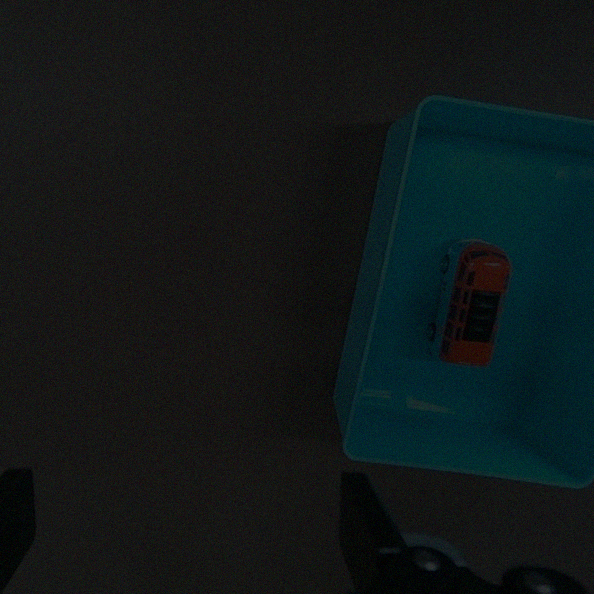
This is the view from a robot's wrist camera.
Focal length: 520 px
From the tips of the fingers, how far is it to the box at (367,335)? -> Around 319 mm, I'd say.
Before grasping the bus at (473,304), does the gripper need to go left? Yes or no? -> no
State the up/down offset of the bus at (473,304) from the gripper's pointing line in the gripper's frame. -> Jog 12 mm up.
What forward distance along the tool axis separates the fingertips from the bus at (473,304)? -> 334 mm or so.
